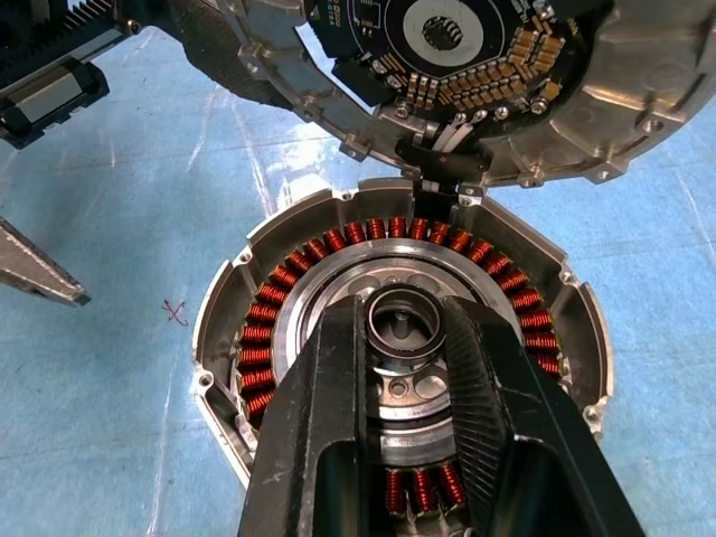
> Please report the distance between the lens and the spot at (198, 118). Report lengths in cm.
20.8 centimeters or so.
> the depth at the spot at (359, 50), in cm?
Its depth is about 9.5 centimeters.
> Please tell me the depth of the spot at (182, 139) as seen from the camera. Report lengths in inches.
About 7.9 inches.
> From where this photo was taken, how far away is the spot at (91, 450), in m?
I'd say 0.127 meters.
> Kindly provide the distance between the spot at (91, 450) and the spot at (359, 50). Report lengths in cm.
It's about 13.0 centimeters.
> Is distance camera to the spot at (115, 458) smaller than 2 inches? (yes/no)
no
